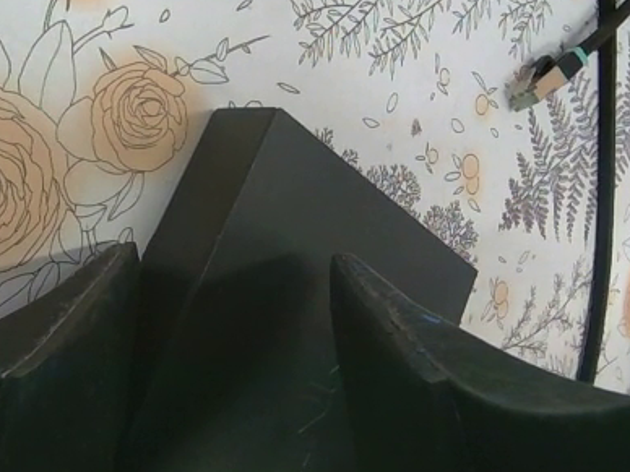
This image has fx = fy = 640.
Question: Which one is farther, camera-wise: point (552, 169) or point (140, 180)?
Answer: point (552, 169)

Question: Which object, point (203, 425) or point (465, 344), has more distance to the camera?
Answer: point (203, 425)

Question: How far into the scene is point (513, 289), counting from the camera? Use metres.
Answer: 0.283 meters

